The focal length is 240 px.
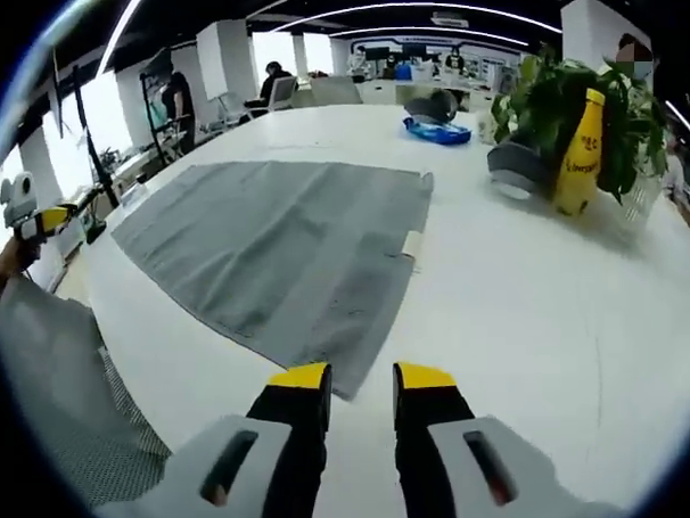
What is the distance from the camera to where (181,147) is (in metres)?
1.895

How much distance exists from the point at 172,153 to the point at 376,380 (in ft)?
8.504

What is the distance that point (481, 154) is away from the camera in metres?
0.418

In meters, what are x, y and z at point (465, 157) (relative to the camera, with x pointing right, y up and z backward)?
(0.238, 0.203, -0.407)

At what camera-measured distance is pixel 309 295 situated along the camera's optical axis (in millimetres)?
213

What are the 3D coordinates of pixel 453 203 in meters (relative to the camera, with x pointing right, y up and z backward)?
(0.146, 0.075, -0.294)

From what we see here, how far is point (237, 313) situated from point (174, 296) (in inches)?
3.97

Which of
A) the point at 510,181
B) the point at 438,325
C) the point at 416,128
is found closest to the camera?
the point at 438,325

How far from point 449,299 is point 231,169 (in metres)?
0.529

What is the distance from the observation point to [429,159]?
40.2cm

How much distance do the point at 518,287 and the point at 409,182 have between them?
0.728ft

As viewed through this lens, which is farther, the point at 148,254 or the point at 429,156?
the point at 429,156

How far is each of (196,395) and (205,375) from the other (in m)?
0.022

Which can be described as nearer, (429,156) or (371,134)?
(429,156)

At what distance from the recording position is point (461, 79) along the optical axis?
222.8cm

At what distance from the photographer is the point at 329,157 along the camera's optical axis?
17.58 inches

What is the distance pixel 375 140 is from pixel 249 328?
48.1 cm

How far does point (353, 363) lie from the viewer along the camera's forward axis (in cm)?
16.4

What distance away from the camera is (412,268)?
22.2 cm

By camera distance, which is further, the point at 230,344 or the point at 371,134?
the point at 371,134

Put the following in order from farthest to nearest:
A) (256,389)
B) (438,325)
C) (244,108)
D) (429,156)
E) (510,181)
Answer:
(244,108) → (429,156) → (510,181) → (438,325) → (256,389)

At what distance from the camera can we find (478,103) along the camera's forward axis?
1.808m

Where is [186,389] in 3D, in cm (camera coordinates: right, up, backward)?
(-13.9, -11.4, -15.2)
